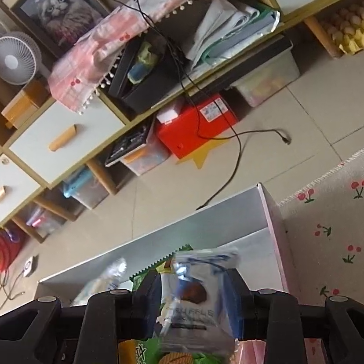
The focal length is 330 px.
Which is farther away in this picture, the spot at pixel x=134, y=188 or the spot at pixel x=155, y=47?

the spot at pixel x=134, y=188

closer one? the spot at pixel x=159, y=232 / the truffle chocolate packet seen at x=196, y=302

the truffle chocolate packet seen at x=196, y=302

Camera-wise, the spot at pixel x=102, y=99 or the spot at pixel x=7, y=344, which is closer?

the spot at pixel x=7, y=344

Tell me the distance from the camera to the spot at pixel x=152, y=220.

roughly 944 mm

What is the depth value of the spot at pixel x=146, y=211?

roughly 992 mm

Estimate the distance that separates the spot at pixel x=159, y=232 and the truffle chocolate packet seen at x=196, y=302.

roughly 132 mm

